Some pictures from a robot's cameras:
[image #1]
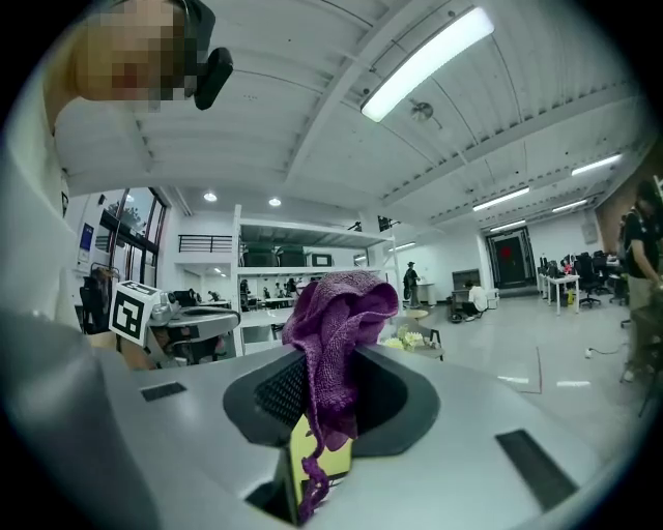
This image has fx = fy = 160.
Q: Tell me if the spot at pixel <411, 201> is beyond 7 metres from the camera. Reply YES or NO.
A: NO
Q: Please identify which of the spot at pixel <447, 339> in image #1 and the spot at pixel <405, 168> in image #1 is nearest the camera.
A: The spot at pixel <405, 168> in image #1
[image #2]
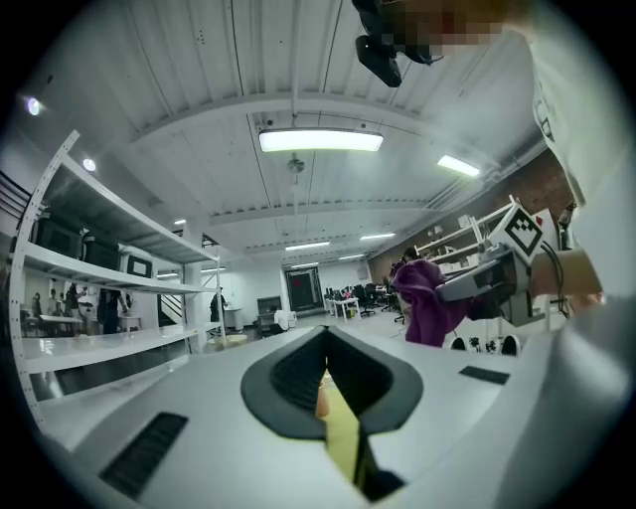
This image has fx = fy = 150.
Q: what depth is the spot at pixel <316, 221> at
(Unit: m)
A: 3.61 metres
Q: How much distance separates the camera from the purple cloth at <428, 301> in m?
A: 0.18 metres
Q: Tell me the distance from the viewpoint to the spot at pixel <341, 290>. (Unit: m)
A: 5.23 metres
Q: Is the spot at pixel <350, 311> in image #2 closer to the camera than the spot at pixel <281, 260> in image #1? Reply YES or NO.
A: NO
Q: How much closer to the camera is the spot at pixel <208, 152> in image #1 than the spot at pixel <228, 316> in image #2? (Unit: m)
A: 3.13 metres
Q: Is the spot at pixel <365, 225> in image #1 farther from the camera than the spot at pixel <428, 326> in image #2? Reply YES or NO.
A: YES
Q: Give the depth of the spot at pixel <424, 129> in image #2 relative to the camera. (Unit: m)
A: 1.40 metres
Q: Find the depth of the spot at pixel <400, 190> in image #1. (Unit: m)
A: 2.60 metres
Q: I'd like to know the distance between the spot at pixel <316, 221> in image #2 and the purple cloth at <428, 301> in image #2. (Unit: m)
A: 3.56 metres
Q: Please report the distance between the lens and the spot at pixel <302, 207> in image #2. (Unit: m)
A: 2.85 metres
